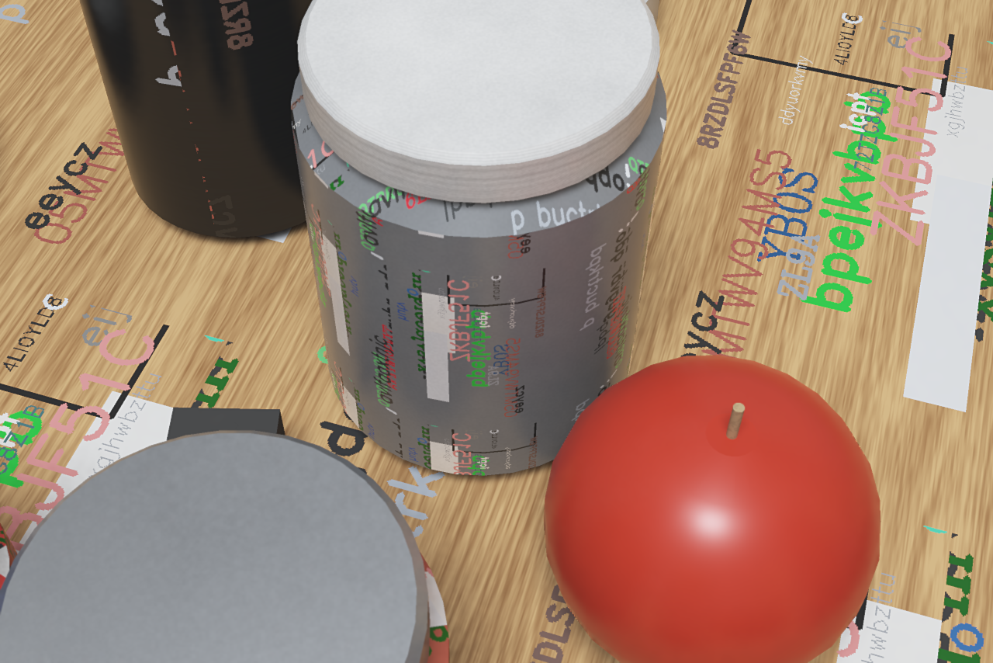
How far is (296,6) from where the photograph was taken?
358mm

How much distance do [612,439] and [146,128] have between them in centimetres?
17.6

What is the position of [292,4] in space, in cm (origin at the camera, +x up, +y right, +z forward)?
(8.8, -5.5, 35.6)

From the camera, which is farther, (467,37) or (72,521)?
(467,37)

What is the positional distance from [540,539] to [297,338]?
9.8 centimetres

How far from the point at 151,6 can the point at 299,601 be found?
181mm

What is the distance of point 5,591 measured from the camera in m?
0.235

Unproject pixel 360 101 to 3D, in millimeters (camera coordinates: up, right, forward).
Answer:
(49, -29, 281)

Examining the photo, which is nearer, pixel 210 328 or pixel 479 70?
pixel 479 70

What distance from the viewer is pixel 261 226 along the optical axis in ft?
1.345

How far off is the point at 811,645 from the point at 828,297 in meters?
0.145

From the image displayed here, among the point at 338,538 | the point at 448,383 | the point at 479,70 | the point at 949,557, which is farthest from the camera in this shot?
the point at 949,557

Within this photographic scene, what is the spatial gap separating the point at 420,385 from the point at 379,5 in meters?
0.093

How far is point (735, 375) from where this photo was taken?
0.990 ft

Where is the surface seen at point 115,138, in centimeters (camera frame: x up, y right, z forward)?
(6.5, -12.9, 44.8)

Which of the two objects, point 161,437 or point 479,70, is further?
point 161,437

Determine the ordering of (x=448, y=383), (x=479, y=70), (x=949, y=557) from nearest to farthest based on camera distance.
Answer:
(x=479, y=70), (x=448, y=383), (x=949, y=557)

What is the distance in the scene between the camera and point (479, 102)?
0.281 m

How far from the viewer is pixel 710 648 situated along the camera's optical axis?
0.285 m

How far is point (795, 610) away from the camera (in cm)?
28.2

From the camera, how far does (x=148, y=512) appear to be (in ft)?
0.803

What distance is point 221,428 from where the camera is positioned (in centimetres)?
34.1

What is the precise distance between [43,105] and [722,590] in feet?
0.994
